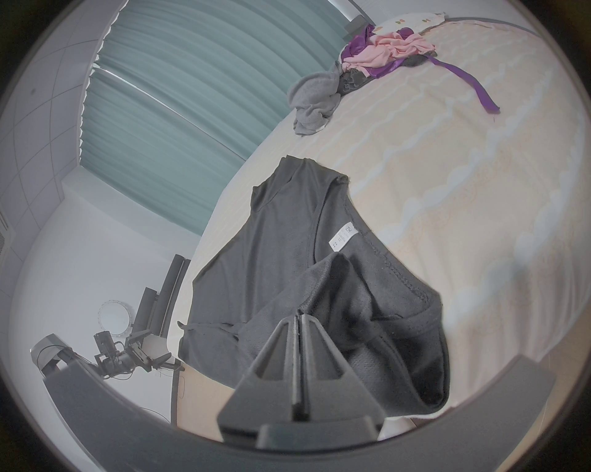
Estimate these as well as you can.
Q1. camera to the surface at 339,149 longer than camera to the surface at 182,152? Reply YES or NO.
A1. NO

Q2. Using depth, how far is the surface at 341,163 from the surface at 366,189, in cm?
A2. 7.7 centimetres

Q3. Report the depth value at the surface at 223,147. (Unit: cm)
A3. 147.2 centimetres

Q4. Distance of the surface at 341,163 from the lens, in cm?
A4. 21.4 centimetres

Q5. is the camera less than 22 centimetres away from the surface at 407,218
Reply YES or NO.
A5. YES

